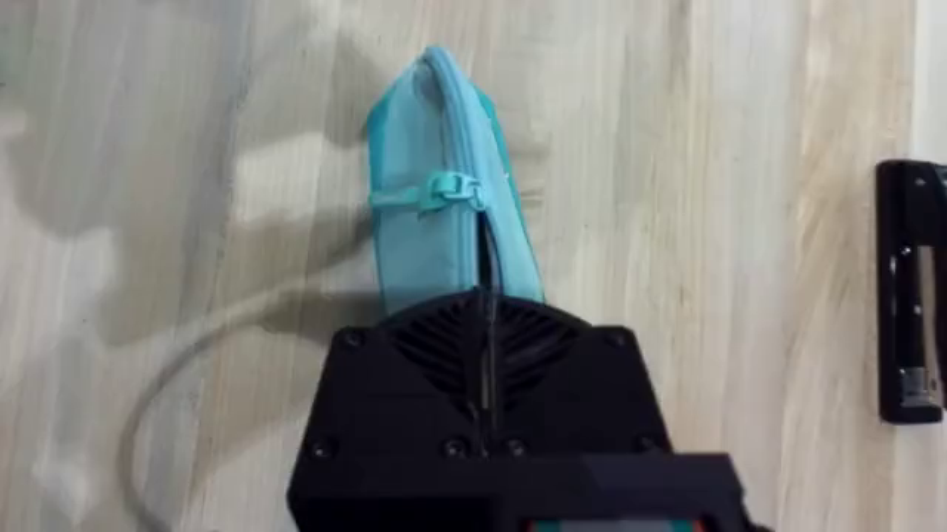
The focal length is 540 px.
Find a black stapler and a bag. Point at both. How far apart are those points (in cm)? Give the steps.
Black stapler: pixel (910, 288), depth: about 36.9 cm
Bag: pixel (432, 237), depth: about 25.1 cm
Gap in the image plane: about 31.7 cm
Depth gap = 36.9 - 25.1 = 11.8 cm
Total distance = sqrt(gap in the image plane^2 + depth gap^2) = sqrt(31.7^2 + 11.8^2) = 33.8 cm
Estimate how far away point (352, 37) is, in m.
0.325
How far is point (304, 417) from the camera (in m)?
0.309
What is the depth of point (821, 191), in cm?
38.0
